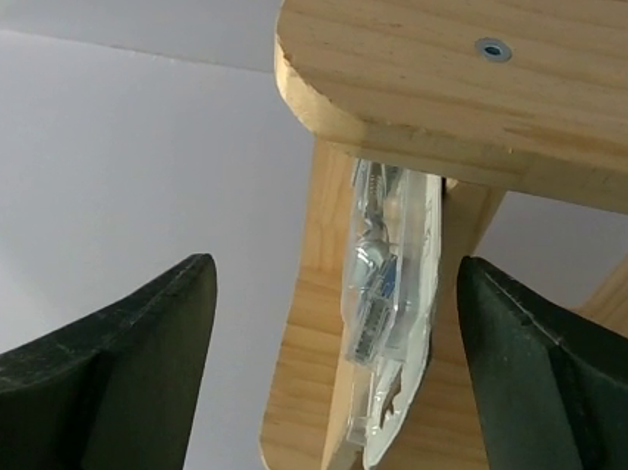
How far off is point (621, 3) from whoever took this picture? roughly 17.0 cm
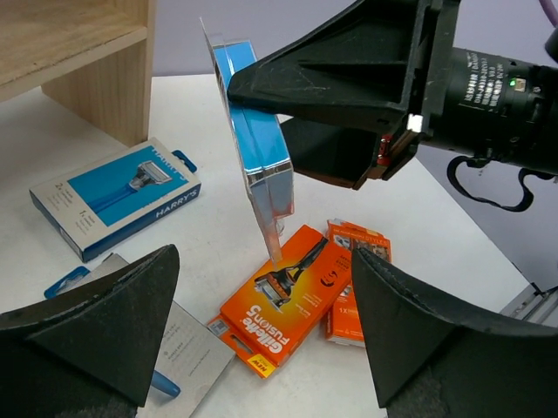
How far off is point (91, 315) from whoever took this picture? roughly 7.9 cm
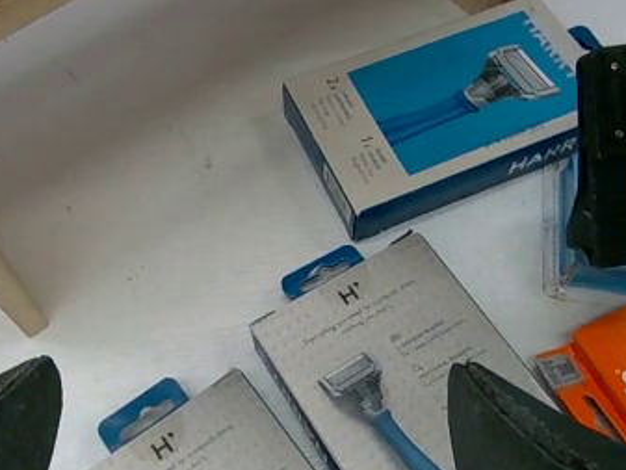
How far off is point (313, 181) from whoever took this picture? roughly 48.4 cm
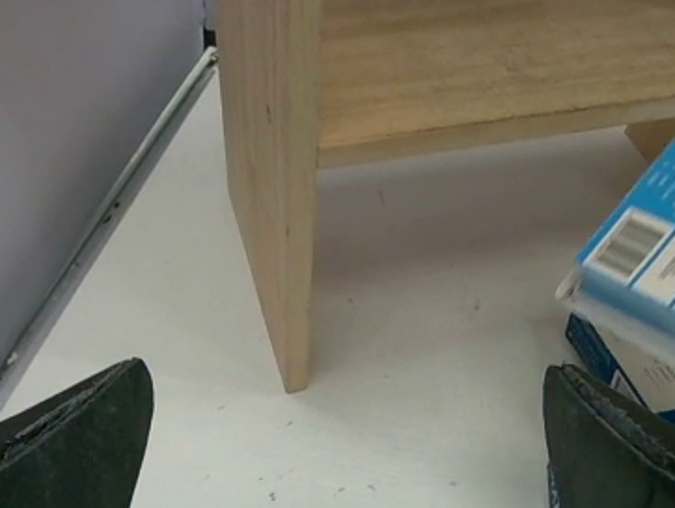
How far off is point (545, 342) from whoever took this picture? roughly 53.3 cm
